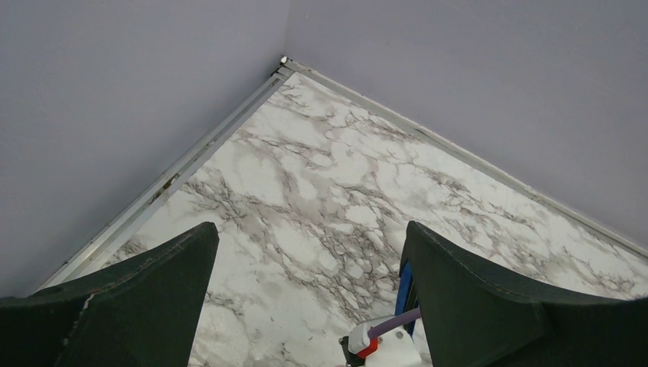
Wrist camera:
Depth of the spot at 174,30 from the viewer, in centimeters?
Close to 40.9 centimeters.
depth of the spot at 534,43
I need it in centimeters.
The camera is 53.2 centimeters from the spot at 534,43.
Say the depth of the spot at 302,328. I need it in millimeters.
It's 431 millimeters away.
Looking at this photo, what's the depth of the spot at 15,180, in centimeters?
Its depth is about 31.4 centimeters.
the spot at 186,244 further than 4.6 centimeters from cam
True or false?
True.
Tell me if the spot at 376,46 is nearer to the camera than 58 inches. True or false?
True.
